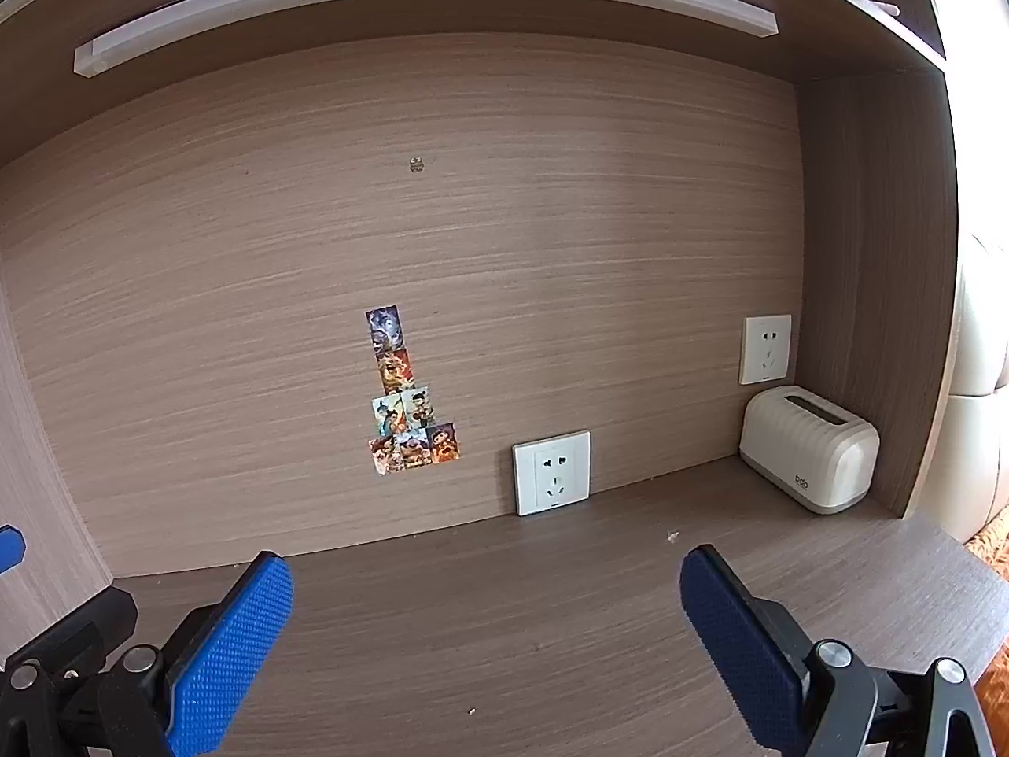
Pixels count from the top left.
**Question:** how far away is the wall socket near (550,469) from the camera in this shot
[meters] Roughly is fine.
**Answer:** Around 0.50 meters.

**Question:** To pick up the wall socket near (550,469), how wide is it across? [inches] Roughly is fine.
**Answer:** Around 3 inches.

